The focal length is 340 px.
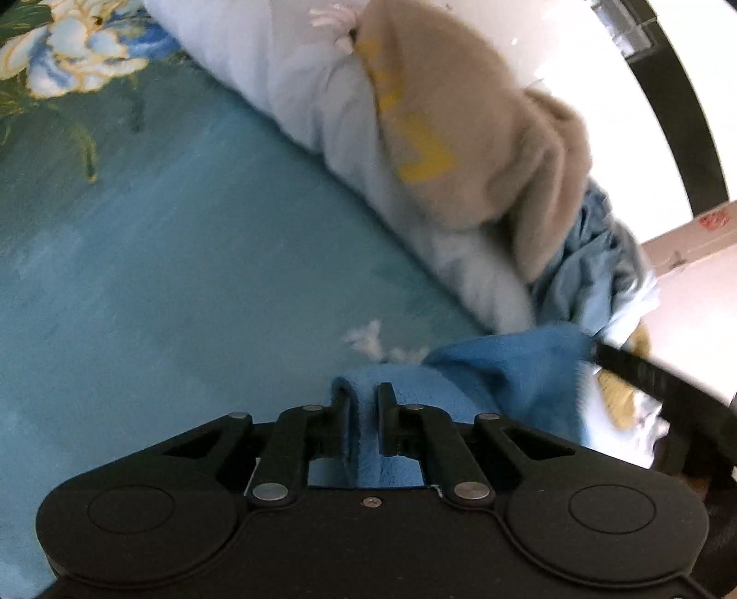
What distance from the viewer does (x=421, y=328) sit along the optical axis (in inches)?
11.35

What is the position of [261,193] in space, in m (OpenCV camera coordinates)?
(-0.078, -0.081, 0.223)

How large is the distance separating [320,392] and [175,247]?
0.122m

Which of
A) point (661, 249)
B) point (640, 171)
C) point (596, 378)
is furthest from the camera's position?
point (661, 249)

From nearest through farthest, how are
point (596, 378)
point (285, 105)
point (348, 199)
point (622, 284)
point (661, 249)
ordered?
point (285, 105) → point (348, 199) → point (622, 284) → point (596, 378) → point (661, 249)

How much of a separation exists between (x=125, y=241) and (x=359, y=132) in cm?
18.2

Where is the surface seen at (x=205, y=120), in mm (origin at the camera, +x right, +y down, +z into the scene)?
(-124, -139, 206)

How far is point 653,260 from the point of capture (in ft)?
7.667

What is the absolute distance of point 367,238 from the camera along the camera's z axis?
0.920 feet

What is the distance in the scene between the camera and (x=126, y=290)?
0.146 m

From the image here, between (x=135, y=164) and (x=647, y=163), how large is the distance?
6.143ft

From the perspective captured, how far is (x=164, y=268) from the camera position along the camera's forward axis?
0.538 ft

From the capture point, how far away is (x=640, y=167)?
1189 millimetres

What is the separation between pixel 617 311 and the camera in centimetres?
36.0

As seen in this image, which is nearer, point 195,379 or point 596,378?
point 195,379

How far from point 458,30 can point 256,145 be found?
17.5 cm

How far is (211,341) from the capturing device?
6.74 inches

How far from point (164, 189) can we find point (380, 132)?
0.159m

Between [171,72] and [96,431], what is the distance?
0.262 metres

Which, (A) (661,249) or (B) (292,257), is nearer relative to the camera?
(B) (292,257)

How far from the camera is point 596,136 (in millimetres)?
1188

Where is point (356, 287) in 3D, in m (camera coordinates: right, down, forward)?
(-0.013, -0.016, 0.255)

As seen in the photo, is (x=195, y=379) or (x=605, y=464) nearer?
(x=605, y=464)
